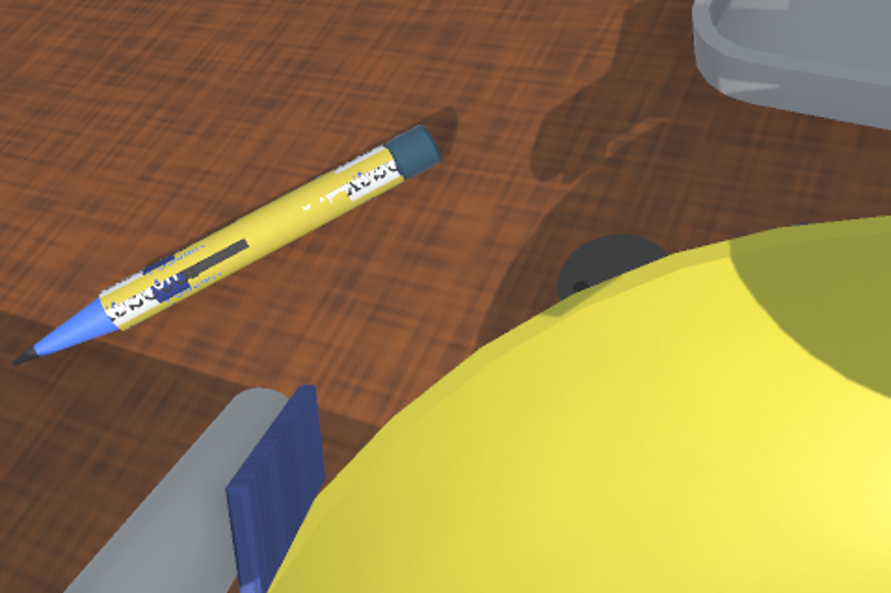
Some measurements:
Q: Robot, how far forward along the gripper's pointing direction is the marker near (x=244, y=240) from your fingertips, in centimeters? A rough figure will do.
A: It's 11 centimeters.
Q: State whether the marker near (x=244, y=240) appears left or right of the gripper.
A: Left, that's it.
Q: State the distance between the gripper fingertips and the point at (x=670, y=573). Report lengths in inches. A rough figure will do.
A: Close to 2 inches.
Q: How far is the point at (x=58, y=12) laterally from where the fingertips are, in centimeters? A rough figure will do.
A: Just about 19 centimeters to the left.
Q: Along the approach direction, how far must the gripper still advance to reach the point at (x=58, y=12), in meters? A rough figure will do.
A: The point at (x=58, y=12) is 0.23 meters ahead.
